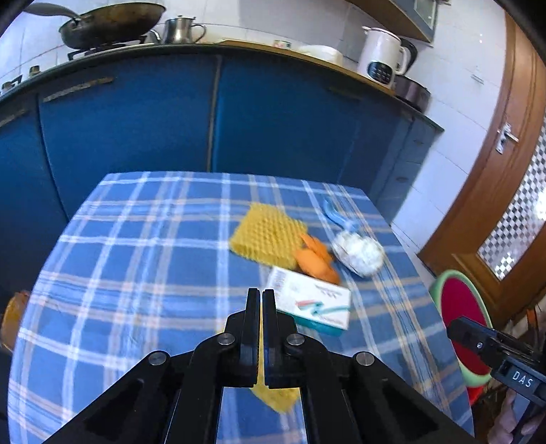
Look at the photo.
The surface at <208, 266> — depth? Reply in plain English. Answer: I'd estimate 236 millimetres.
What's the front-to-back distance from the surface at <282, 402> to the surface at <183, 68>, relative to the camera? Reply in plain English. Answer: About 183 millimetres.
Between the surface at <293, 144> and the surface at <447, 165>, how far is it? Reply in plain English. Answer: About 1051 millimetres, straight-line.
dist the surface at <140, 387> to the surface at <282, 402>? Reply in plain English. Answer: It's about 145 millimetres.
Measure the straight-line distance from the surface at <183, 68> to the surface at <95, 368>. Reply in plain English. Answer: ~474 millimetres
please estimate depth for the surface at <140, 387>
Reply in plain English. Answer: Depth: 46 millimetres.
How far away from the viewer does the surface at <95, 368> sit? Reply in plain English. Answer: It's roughly 113 millimetres from the lens.
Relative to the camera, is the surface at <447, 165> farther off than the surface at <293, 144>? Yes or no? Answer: Yes
